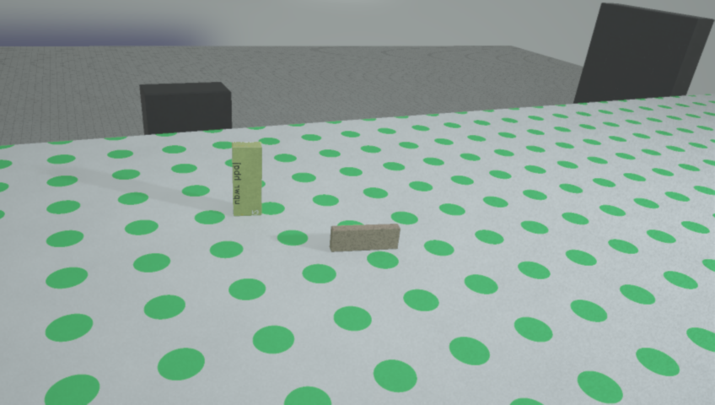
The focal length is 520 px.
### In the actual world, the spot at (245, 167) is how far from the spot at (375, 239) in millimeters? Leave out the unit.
116

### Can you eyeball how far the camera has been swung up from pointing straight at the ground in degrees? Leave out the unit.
63

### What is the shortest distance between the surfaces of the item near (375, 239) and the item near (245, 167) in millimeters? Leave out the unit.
71

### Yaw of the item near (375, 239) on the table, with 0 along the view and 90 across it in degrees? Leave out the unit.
74

